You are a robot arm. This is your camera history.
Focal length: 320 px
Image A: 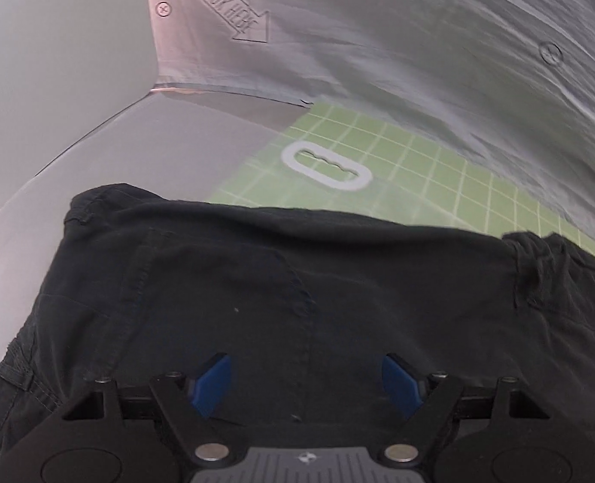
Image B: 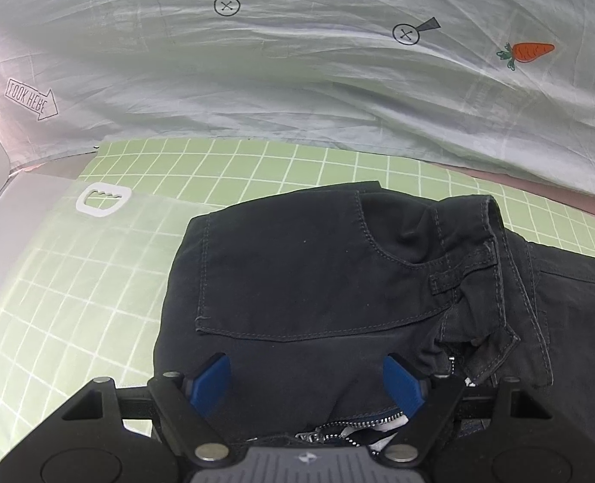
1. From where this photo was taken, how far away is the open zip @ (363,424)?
15 centimetres or so.
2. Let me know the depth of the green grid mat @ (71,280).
I'd say 28 centimetres.
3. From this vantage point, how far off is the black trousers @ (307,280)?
I'd estimate 20 centimetres.
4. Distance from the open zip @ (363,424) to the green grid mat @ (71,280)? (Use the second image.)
I'd say 32 centimetres.
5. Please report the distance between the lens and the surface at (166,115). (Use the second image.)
Maybe 42 centimetres.
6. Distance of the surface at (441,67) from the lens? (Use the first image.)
31 centimetres or so.
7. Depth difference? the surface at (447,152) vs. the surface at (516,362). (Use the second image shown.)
The surface at (447,152) sits 21 centimetres further back.
